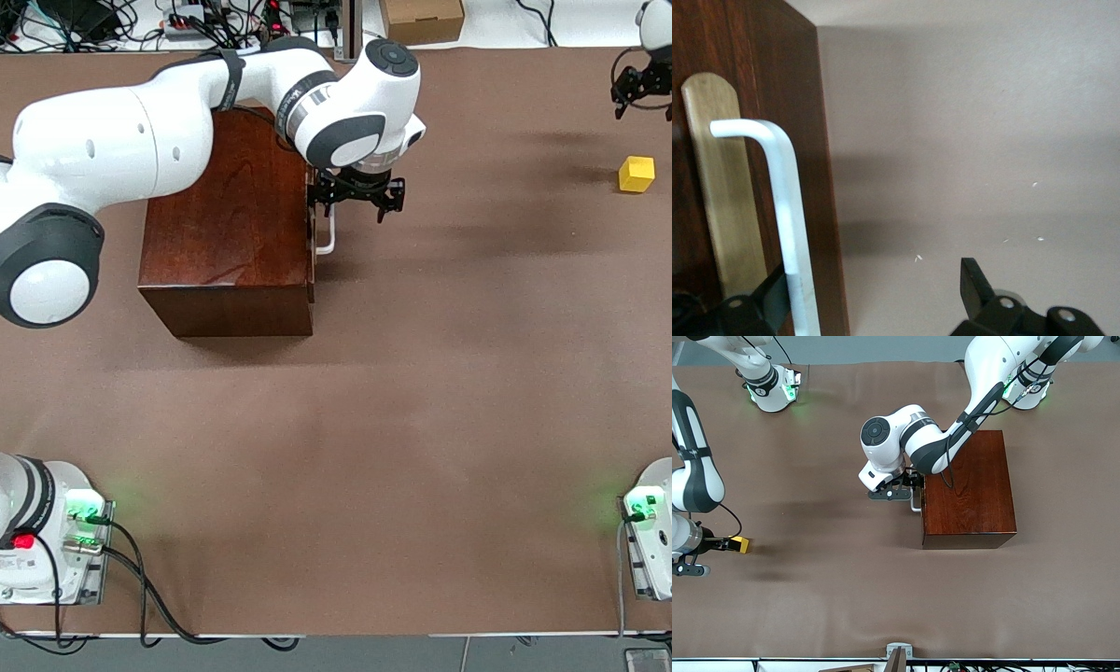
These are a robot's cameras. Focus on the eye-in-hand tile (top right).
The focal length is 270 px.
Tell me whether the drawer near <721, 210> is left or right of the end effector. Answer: left
